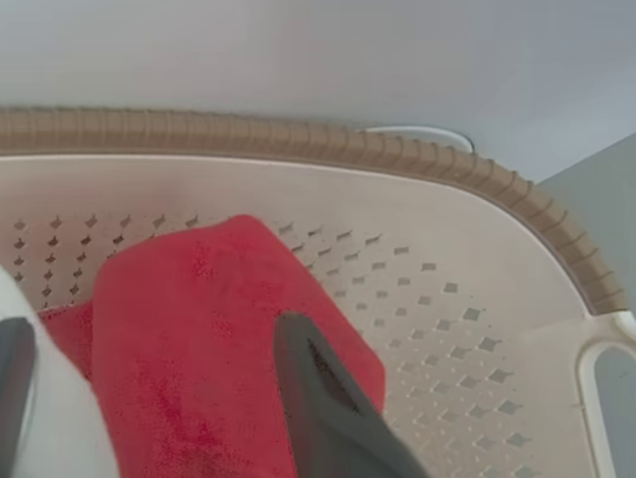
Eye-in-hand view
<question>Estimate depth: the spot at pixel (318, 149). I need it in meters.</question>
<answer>0.196 m</answer>
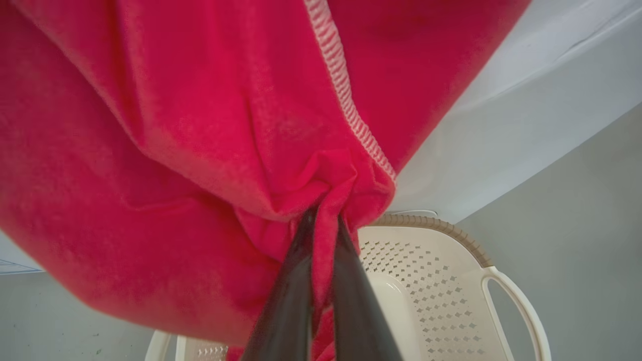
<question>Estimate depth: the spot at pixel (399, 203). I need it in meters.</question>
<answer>0.231 m</answer>
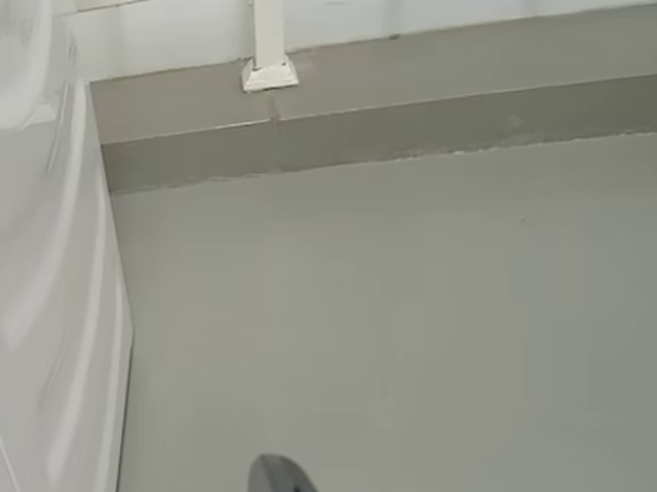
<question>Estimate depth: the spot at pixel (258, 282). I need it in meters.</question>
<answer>0.764 m</answer>
